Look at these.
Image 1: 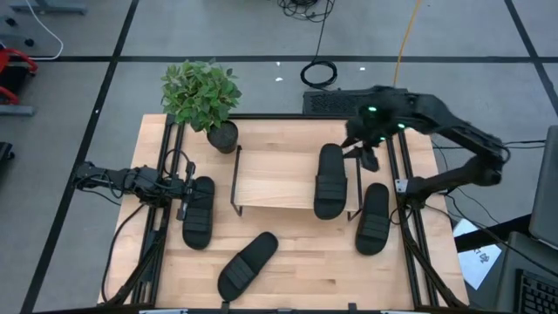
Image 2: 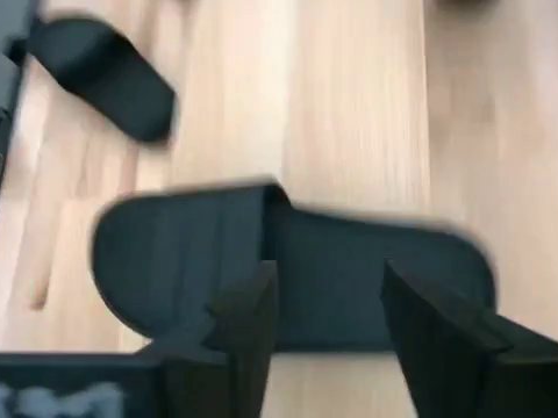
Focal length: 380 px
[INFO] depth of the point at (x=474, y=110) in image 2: 43.1 cm
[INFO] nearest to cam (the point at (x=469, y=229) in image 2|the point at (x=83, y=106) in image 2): the point at (x=469, y=229) in image 2
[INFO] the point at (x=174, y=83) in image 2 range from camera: 50.0 cm
